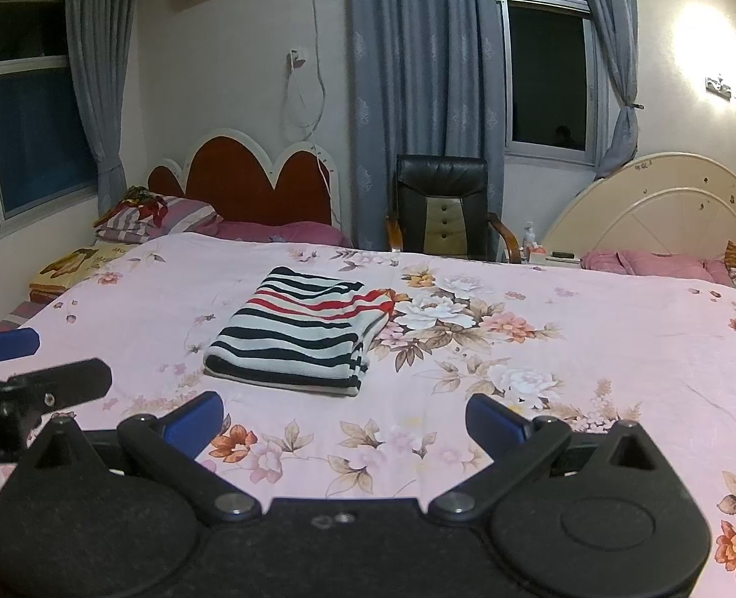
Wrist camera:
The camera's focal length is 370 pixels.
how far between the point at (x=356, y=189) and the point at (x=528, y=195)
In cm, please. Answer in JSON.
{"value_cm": 92}

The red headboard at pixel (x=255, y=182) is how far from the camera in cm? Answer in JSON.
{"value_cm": 201}

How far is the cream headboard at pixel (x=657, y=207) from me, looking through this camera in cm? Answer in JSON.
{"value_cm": 156}

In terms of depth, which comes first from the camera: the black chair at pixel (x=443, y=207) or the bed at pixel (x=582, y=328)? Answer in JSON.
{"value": "bed"}

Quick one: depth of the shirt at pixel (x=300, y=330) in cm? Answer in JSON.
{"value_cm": 51}

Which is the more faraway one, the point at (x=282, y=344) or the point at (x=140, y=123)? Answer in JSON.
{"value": "point at (x=140, y=123)"}

